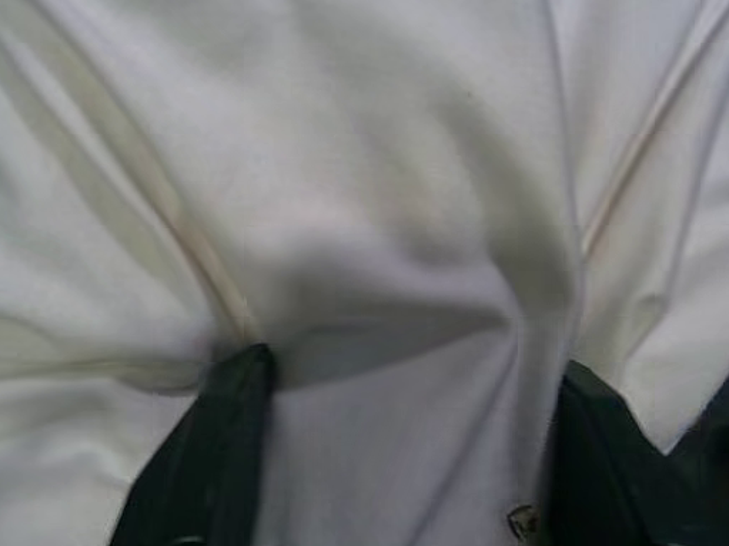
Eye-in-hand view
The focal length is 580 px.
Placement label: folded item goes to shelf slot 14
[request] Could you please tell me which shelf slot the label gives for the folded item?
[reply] Shelf slot 14
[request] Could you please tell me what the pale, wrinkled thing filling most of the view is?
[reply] It is a piece of white or light grey fabric, possibly a garment.
[request] How far does the camera sit from the white shirt at <308, 166>?
[reply] In this image, the depth of the white shirt at <308, 166> is roughly 8.7 centimetres.
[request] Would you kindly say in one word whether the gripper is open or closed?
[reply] Open
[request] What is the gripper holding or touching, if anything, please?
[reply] Pale, wrinkled fabric
[request] Say the depth of the point at <482, 414>.
[reply] The distance between the lens and the point at <482, 414> is 8.4 centimetres.
